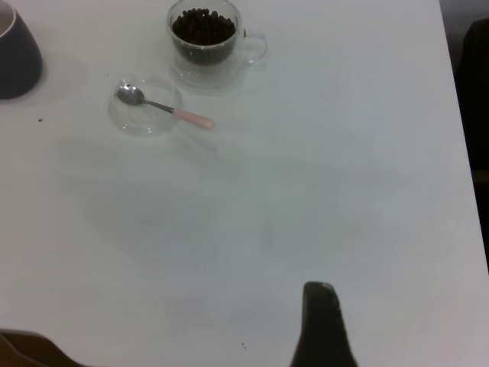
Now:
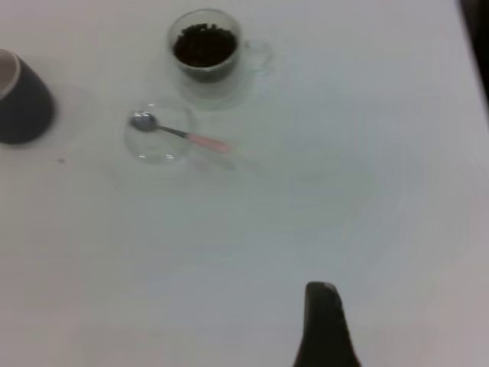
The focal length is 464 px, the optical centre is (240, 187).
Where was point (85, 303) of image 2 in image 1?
[43, 262]
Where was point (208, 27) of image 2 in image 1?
[210, 13]
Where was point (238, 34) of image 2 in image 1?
[237, 21]
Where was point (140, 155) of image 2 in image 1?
[123, 126]
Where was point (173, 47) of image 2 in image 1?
[172, 25]
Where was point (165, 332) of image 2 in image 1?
[124, 299]
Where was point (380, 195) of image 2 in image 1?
[357, 193]
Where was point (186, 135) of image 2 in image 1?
[172, 110]
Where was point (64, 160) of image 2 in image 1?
[44, 121]
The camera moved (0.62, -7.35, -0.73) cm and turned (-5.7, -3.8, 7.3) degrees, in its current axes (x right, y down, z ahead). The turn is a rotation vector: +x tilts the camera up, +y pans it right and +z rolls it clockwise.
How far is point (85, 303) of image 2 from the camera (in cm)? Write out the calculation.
Same point in image 1: (43, 262)
Lens distortion: small
Without the rotation = (43, 262) rotated by (5.7, 3.8, -7.3) degrees = (88, 236)
Shift in y = 236 − 303 = -67 px
Pixels from centre = 236 − 187 = 49 px
Depth = (focal length × move down − pixels from centre × move ahead) ÷ shift = (464 × (-7.35) − 49 × (-0.73)) ÷ (-67) = (-3410.4 − (-35.77)) ÷ (-67) = -3374.63 ÷ (-67) = 50.4 cm
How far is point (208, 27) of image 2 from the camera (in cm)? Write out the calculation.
Same point in image 1: (210, 13)
Lens distortion: small
Without the rotation = (210, 13) rotated by (5.7, 3.8, -7.3) degrees = (214, -37)
Shift in y = -37 − 27 = -64 px
Pixels from centre = -37 − 187 = -224 px
Depth = (focal length × move down − pixels from centre × move ahead) ÷ shift = (464 × (-7.35) − (-224) × (-0.73)) ÷ (-64) = (-3410.4 − 163.52) ÷ (-64) = -3573.92 ÷ (-64) = 55.8 cm
